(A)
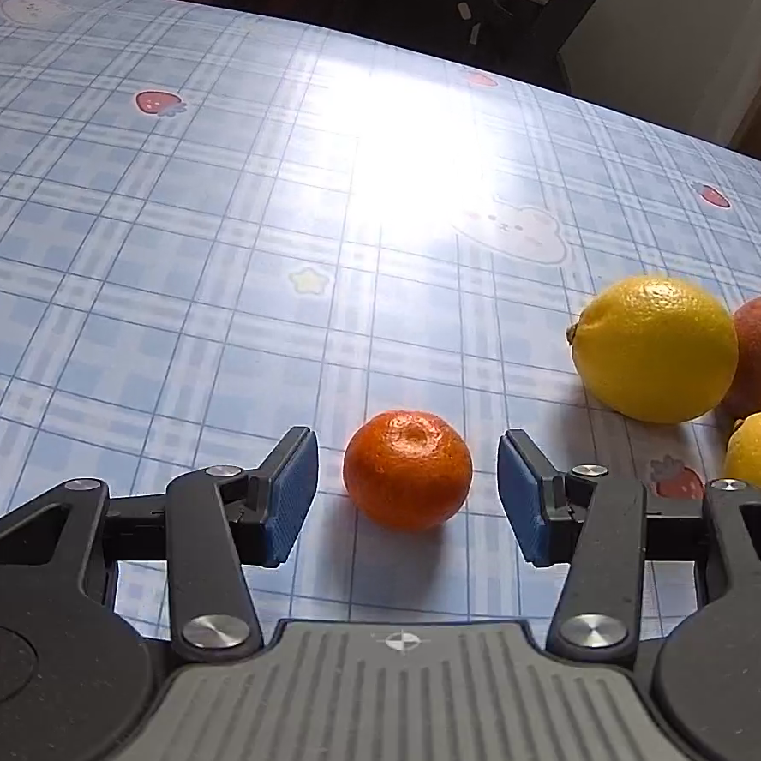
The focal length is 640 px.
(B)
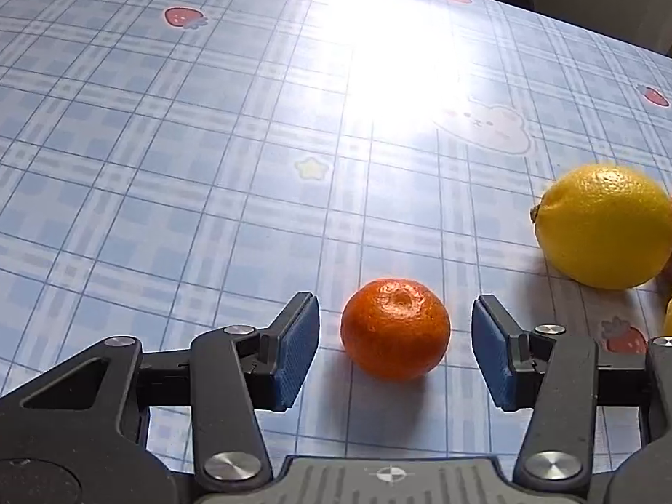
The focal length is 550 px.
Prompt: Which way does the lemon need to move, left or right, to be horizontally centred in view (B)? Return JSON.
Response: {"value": "left"}

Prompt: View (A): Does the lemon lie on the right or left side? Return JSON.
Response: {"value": "right"}

